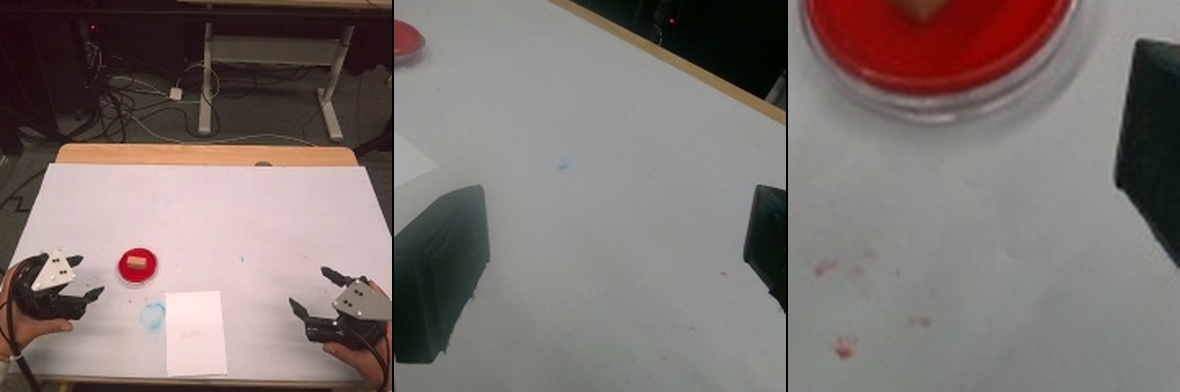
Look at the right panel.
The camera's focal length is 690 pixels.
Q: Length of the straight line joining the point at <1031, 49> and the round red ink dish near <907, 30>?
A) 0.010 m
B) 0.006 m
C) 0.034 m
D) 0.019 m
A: C
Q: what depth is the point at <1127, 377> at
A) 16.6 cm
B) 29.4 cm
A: A
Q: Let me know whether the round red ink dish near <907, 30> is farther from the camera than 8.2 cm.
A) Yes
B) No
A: A
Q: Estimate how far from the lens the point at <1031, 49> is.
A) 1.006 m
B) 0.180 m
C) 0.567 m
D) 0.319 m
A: B
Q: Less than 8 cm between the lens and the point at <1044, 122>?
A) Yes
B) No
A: B
